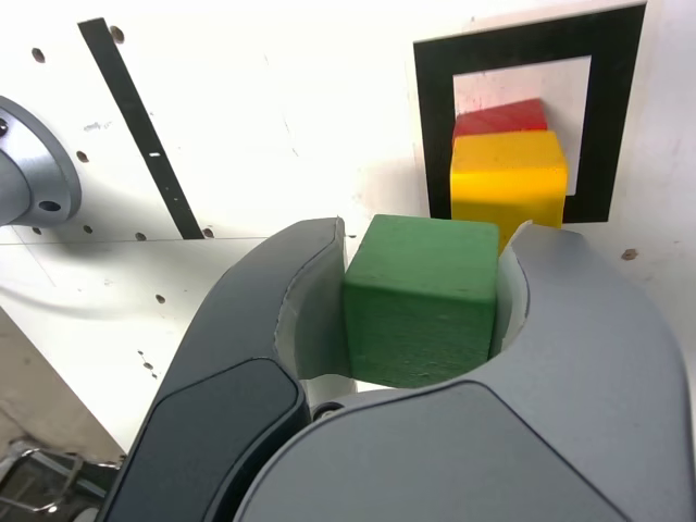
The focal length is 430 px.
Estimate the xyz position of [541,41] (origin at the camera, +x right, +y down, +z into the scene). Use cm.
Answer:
(9.0, -10.1, 19.3)

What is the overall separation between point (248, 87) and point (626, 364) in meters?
0.233

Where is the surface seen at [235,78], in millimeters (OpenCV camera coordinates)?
(-62, -104, 240)

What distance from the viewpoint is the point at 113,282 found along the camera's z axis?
0.381m

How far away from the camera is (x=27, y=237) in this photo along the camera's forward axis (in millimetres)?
374

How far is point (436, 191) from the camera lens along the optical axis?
0.250 m

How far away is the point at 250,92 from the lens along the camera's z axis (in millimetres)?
243

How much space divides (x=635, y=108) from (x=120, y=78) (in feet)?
0.935

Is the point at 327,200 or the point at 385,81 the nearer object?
the point at 385,81

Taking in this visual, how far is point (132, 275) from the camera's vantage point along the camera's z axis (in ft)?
1.211

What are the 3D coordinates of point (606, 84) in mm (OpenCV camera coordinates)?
(122, -83, 196)

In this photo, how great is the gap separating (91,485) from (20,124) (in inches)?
69.38

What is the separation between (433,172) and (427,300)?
155 millimetres

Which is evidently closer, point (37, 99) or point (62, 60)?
point (62, 60)

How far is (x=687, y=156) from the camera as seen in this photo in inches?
8.06

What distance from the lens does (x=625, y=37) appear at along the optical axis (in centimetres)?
18.4

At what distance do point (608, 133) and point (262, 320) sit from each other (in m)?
0.207

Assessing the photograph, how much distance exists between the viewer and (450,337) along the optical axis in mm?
107

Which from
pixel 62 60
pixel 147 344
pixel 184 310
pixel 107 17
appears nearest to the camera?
pixel 107 17

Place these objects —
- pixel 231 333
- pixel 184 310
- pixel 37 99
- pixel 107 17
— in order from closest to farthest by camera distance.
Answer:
pixel 231 333 < pixel 107 17 < pixel 37 99 < pixel 184 310

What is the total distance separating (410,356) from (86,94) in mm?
277

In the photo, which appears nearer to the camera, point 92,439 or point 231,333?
point 231,333

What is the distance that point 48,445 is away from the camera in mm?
2822
